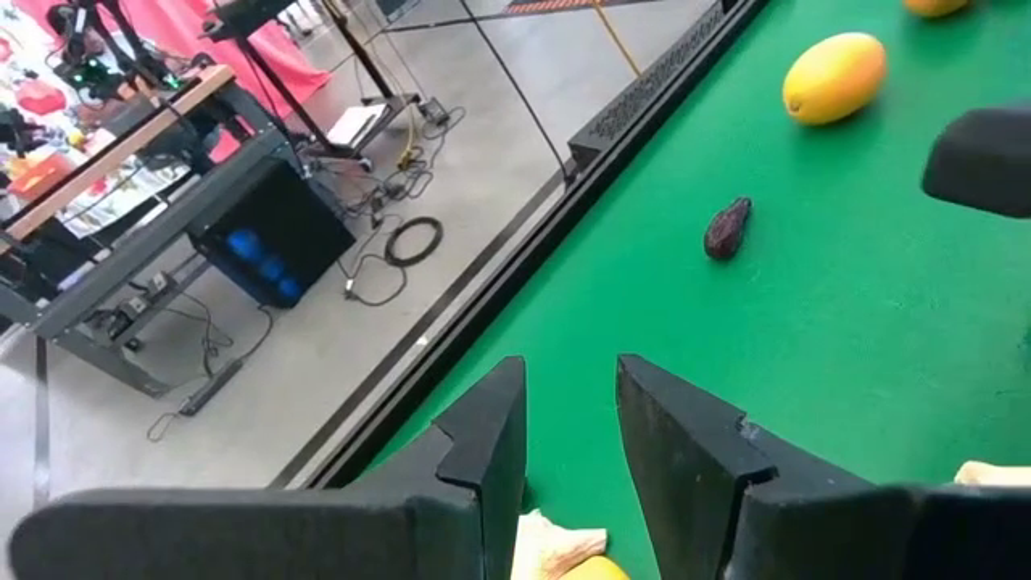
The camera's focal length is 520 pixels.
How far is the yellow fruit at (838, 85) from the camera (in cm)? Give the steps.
Actual span ~ 5.6 cm
Opposite edges: (818, 44), (852, 112)
Span in pixels = sqrt((852 - 818)**2 + (112 - 44)**2) = 76 px
Distance = focal length * actual span / span in pixels = 520 * 5.6 / 76 = 38.3 cm
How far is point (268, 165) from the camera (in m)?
2.17
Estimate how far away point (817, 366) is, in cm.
28.7
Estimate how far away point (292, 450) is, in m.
1.72
